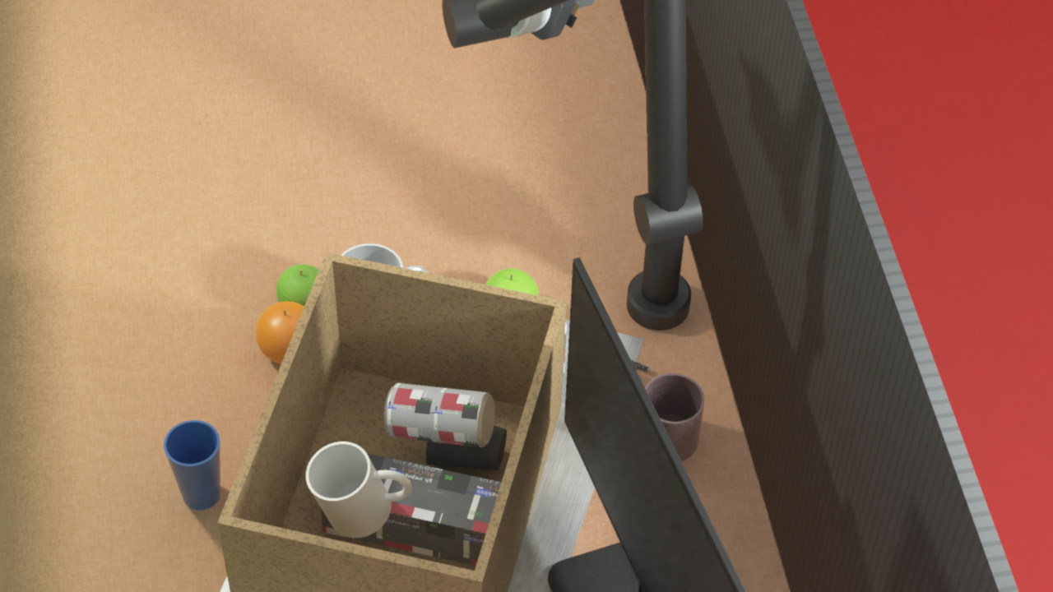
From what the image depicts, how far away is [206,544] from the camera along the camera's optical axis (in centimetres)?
252.3

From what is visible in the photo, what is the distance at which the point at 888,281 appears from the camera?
238.1cm

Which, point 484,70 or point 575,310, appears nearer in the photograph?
point 575,310

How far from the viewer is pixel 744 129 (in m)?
2.983

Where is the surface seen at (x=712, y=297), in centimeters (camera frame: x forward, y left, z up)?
(334.9, -29.8, -0.2)

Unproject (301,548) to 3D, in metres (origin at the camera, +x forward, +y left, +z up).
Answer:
(2.281, 0.247, -0.276)

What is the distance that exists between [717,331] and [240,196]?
86.3 cm

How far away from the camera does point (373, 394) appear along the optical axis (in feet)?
8.740

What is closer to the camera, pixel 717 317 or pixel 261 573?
pixel 261 573

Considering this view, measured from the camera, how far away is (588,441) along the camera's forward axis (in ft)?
8.055

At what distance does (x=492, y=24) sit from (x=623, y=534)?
631 millimetres

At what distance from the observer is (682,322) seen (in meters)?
2.744

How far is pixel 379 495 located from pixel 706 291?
3.636 feet

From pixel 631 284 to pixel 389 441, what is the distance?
389 millimetres

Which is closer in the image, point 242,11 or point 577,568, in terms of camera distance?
point 577,568

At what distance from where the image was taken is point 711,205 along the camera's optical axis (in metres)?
3.270

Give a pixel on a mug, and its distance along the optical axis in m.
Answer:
(352, 489), 2.471 m

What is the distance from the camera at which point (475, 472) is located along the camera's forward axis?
2592 millimetres
